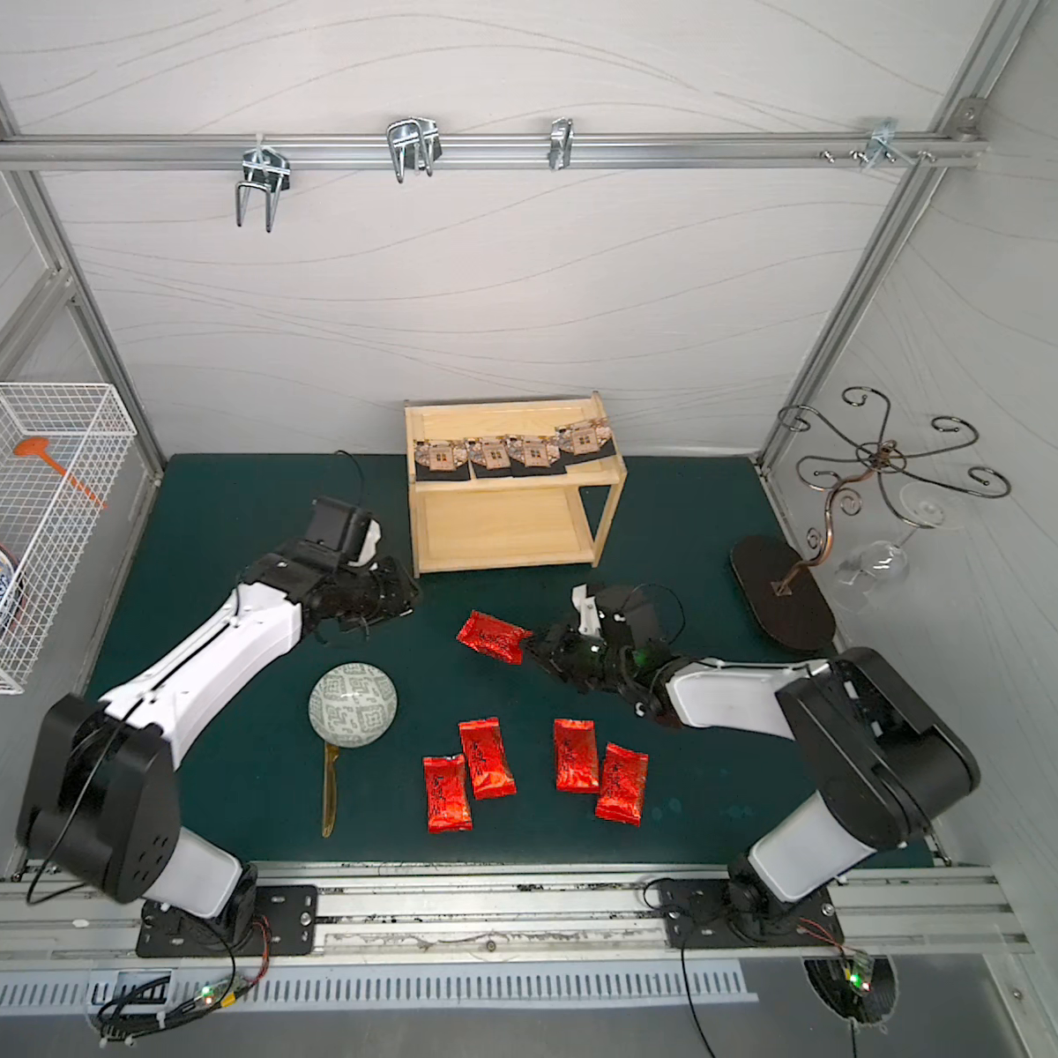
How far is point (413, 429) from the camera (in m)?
0.98
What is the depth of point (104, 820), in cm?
42.9
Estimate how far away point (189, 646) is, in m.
0.52
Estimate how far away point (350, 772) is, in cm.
86.1
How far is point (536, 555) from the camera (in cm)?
107.4
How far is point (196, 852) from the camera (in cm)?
56.6
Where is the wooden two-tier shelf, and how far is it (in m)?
(555, 521), 1.124 m
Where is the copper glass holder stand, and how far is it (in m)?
(786, 589), 1.025 m
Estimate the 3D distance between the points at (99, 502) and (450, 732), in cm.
53.4
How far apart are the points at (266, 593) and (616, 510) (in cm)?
57.2
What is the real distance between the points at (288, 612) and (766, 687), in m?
0.42
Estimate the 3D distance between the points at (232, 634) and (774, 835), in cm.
54.8
